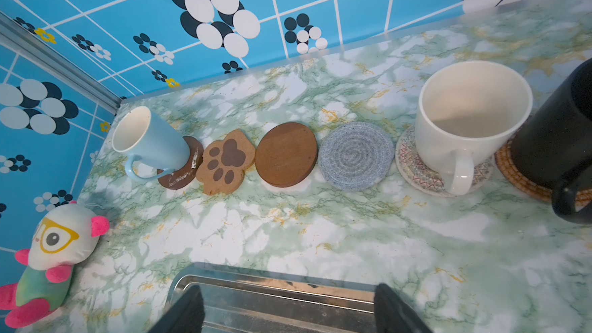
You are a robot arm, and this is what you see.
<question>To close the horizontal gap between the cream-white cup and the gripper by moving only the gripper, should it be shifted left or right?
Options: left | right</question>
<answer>right</answer>
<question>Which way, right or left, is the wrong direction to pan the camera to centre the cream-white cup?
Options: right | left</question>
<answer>left</answer>
